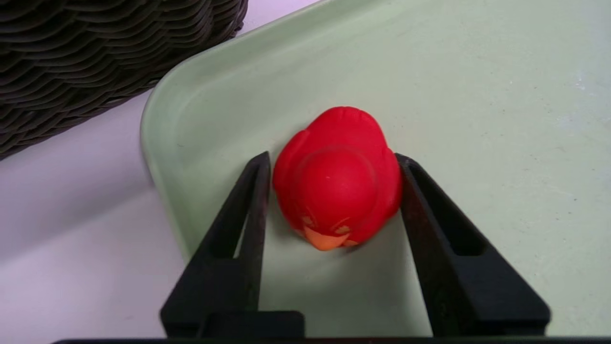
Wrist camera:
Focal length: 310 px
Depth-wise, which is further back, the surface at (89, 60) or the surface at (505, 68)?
The surface at (505, 68).

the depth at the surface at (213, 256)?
0.09 m.

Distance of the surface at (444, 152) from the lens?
0.13 m.

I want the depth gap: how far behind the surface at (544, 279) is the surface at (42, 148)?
0.03 m.

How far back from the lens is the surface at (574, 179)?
0.12 m.

